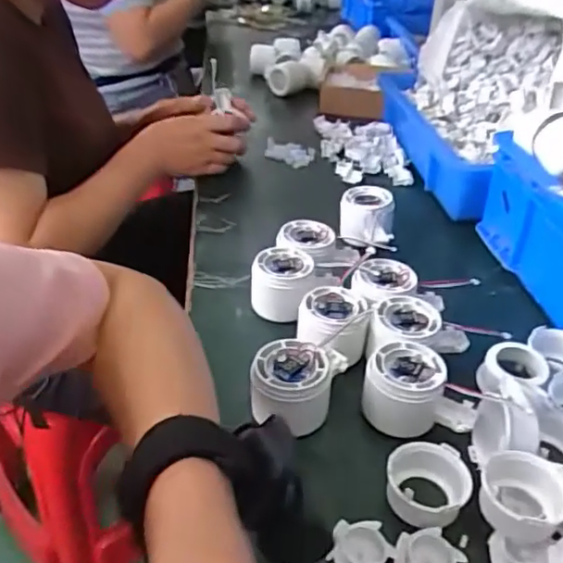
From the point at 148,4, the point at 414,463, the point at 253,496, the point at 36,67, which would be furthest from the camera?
the point at 148,4

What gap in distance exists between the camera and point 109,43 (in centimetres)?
127.4

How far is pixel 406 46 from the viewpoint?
117.9cm

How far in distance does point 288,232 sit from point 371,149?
31.5cm

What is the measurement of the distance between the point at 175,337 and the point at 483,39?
2.558ft

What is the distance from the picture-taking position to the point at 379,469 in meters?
0.476

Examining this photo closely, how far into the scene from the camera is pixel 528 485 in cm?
39.4

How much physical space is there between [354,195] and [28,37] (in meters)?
0.400

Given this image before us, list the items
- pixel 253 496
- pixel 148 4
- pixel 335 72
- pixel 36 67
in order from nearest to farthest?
pixel 253 496 < pixel 36 67 < pixel 335 72 < pixel 148 4

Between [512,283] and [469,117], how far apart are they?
0.304 metres

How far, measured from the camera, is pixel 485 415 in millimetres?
439

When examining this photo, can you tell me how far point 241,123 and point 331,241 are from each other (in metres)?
0.281

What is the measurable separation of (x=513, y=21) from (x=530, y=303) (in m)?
0.471

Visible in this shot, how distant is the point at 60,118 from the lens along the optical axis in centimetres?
66.1

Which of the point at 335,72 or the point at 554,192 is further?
the point at 335,72

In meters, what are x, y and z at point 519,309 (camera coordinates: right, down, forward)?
(0.239, 0.028, 0.595)

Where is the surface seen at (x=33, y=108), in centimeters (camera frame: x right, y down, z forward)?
(-26.6, -18.5, 63.4)

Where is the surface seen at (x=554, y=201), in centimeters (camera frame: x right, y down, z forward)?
(24.0, -7.1, 52.1)

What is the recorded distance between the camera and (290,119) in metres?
1.097

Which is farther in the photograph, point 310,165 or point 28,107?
point 310,165

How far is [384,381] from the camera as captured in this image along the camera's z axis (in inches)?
16.90

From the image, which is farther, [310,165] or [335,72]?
[335,72]

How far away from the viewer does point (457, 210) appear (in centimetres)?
74.2
